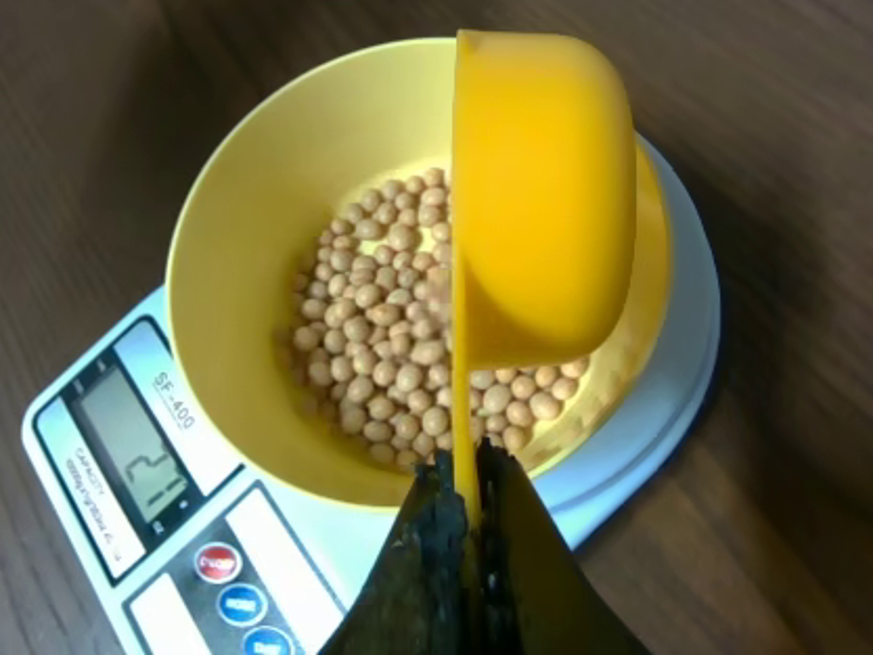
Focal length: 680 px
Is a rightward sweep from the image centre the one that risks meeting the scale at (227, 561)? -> No.
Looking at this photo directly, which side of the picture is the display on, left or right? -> Left.
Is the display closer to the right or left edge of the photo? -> Left.
